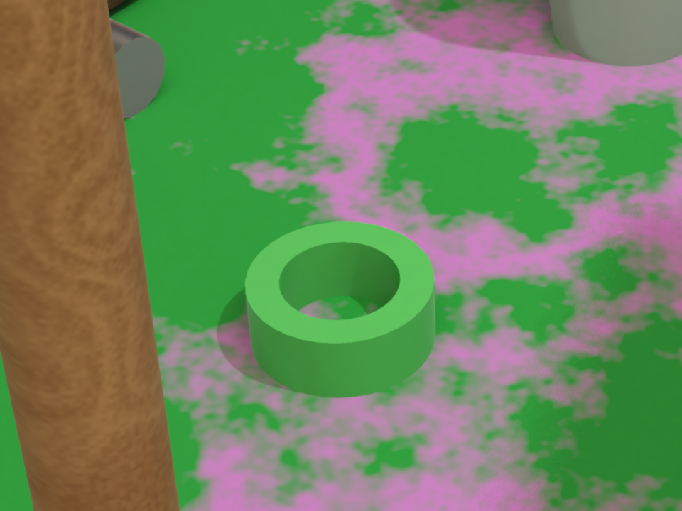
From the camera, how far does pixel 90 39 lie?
232mm

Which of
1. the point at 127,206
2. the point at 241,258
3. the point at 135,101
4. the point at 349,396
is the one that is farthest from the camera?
the point at 135,101

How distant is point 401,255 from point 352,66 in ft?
0.40

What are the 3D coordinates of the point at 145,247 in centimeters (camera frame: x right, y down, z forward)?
(-5.6, -0.2, 56.2)

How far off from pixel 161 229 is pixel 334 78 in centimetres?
9.0

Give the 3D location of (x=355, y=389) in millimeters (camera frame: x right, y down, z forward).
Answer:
(4, 35, 508)

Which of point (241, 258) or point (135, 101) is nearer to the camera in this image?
point (241, 258)

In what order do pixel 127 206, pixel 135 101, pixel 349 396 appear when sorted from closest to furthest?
pixel 127 206 < pixel 349 396 < pixel 135 101

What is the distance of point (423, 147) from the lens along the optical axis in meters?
0.59

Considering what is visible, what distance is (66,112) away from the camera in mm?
234

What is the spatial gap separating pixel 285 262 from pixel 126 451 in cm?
25.4

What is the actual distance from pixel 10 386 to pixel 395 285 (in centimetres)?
26.6

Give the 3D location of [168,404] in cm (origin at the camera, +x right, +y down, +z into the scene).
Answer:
(-4.5, 3.9, 51.1)

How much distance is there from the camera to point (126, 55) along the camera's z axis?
1.965 ft

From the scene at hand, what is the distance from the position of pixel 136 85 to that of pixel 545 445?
19.1cm

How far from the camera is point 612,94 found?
2.000ft

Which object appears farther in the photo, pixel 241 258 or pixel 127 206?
pixel 241 258

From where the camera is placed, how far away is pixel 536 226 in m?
0.56

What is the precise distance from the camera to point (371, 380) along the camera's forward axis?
19.96 inches

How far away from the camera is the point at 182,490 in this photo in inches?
19.14

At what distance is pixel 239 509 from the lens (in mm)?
480

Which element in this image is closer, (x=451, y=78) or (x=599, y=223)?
(x=599, y=223)
